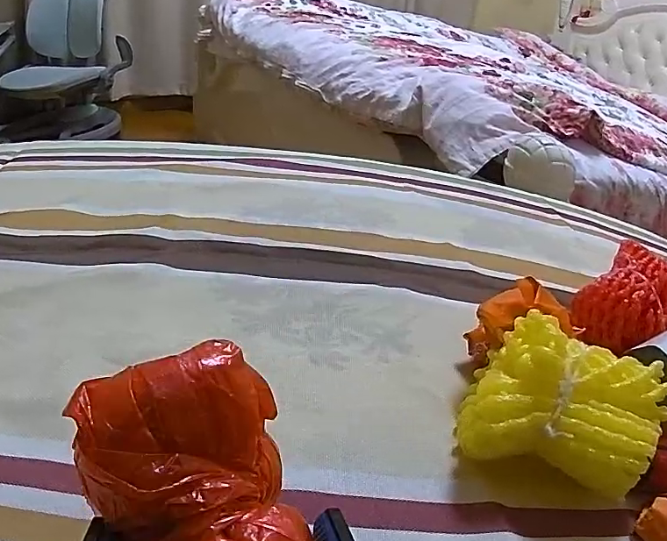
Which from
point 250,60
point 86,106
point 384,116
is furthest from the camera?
point 86,106

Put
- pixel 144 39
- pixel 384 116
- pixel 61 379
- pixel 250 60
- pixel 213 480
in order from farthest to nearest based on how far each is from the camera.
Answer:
pixel 144 39
pixel 250 60
pixel 384 116
pixel 61 379
pixel 213 480

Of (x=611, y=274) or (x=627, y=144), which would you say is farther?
(x=627, y=144)

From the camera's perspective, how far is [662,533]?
0.152 meters

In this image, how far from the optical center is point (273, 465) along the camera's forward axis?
0.366 ft

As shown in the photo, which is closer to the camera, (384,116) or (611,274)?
(611,274)

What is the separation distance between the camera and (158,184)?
338 millimetres

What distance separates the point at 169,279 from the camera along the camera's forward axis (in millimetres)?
244

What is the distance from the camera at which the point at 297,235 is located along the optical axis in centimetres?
30.0

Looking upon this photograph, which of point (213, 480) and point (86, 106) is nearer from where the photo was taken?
point (213, 480)

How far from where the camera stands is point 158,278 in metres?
0.242

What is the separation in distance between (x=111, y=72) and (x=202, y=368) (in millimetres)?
2337

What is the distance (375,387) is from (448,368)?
0.124 feet

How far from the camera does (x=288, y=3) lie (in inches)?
67.85

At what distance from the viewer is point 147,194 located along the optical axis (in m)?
0.322

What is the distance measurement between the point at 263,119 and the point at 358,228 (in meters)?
1.315

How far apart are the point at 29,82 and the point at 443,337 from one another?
7.183 feet

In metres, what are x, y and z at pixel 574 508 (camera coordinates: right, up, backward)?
(0.091, -0.078, -0.167)

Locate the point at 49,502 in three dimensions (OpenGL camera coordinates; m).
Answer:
(-0.083, -0.067, -0.132)

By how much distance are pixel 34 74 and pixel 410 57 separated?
1.740m

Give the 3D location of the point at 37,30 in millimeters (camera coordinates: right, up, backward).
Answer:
(-1213, 1163, -1989)

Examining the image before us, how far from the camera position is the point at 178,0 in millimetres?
2430

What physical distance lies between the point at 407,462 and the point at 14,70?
2662 millimetres
